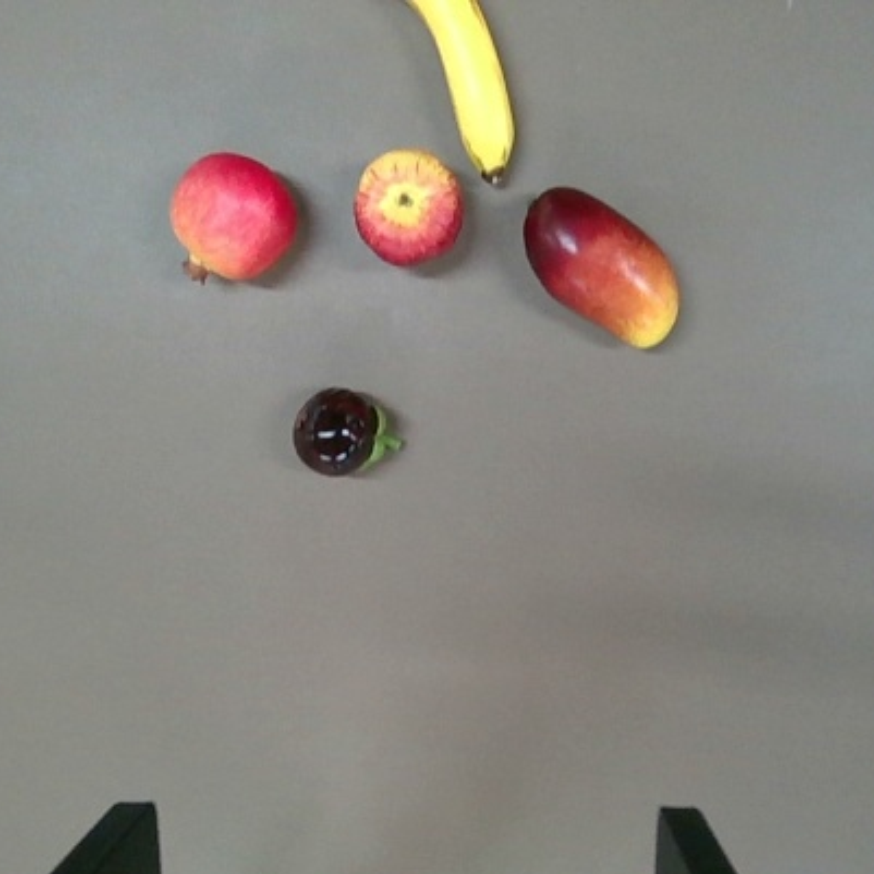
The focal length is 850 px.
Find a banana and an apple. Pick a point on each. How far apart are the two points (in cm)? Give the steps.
Banana: pixel (469, 75), depth ≈ 53.0 cm
Apple: pixel (410, 205), depth ≈ 52.6 cm
Offset in the image plane ≈ 9.3 cm
Depth offset = 53.0 − 52.6 = 0.4 cm
Total distance = √(offset in the image plane² + depth offset²) = √(9.3² + 0.4²) = 9.3 cm
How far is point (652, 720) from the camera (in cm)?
66.6
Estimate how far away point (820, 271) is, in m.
0.579
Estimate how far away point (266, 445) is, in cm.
63.5
